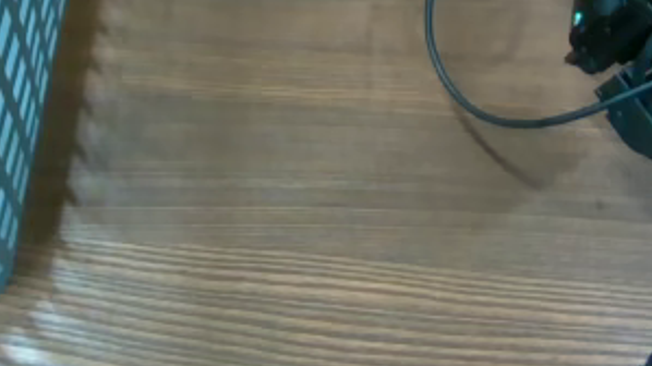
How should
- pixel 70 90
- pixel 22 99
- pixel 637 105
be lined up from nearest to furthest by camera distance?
pixel 22 99, pixel 637 105, pixel 70 90

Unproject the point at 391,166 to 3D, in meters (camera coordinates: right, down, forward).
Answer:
(0.047, -0.013, 0.526)

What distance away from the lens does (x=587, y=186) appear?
537 millimetres

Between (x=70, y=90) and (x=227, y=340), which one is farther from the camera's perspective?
(x=70, y=90)

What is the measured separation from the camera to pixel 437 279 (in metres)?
0.495

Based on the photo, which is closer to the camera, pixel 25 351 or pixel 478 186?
pixel 25 351

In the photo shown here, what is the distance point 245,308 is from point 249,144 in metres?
0.121

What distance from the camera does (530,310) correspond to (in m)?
0.494

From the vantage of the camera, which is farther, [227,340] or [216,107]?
[216,107]

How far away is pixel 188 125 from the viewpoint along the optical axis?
1.707ft

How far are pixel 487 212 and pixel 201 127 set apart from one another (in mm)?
216

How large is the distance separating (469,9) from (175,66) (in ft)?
0.810

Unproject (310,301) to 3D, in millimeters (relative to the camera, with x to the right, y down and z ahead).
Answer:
(-11, 79, 478)

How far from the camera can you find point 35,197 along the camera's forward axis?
1.591 feet

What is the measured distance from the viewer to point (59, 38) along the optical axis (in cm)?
53.9

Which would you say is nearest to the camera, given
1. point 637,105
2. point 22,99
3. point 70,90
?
point 22,99

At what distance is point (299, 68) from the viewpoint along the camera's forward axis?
1.810 feet

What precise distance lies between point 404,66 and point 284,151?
0.402 ft

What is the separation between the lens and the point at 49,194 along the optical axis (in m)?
0.487

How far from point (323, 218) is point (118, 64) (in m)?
0.200

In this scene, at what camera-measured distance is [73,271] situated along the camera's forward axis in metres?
0.467

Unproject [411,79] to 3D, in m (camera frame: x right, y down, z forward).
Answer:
(0.065, -0.081, 0.558)

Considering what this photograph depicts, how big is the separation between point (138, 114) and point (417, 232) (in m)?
0.222
